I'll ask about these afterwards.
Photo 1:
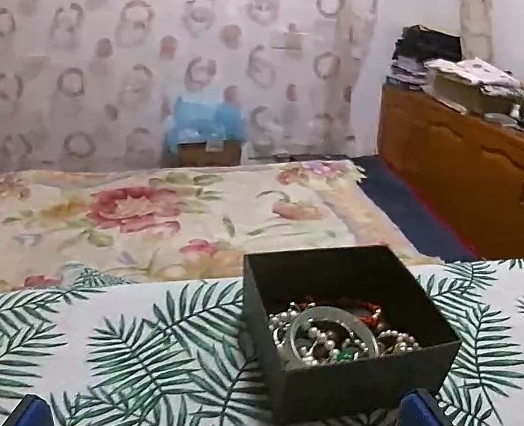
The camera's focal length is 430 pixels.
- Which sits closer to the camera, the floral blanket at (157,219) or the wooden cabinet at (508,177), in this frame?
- The floral blanket
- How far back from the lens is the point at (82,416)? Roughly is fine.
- 247 mm
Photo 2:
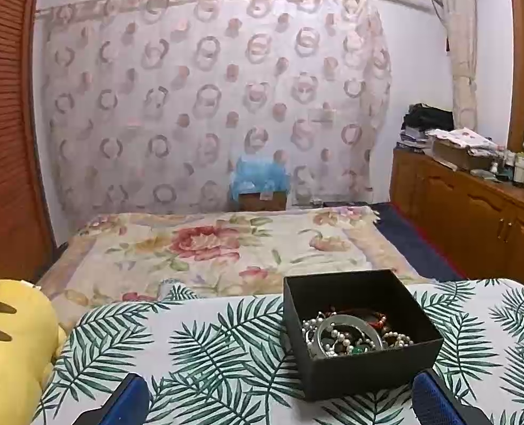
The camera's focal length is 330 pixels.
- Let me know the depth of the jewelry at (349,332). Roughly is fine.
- 307 mm
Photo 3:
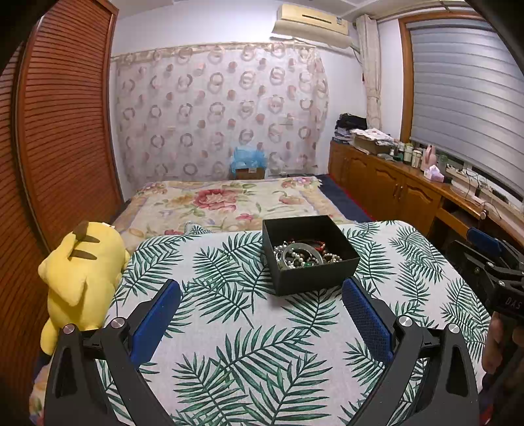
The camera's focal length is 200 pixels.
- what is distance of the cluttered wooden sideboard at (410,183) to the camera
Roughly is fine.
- 1175 mm
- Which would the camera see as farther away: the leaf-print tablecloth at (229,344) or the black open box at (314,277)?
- The black open box
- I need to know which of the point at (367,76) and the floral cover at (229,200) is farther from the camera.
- The point at (367,76)
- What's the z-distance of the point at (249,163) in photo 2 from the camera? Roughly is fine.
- 2166 mm
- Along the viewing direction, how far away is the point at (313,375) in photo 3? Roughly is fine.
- 177 mm
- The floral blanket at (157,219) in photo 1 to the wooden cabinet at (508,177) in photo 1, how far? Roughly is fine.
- 1282 mm
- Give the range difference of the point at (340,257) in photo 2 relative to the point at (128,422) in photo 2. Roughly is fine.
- 1027 mm
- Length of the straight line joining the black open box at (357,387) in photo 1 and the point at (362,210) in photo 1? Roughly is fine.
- 1061 mm
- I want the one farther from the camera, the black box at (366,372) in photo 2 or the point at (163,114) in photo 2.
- The point at (163,114) in photo 2
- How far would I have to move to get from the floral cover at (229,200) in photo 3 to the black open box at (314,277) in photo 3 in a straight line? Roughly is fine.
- 994 mm
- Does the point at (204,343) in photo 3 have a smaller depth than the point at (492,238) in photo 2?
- Yep
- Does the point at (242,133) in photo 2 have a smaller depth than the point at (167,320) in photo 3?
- Nope
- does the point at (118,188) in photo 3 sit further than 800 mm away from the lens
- Yep
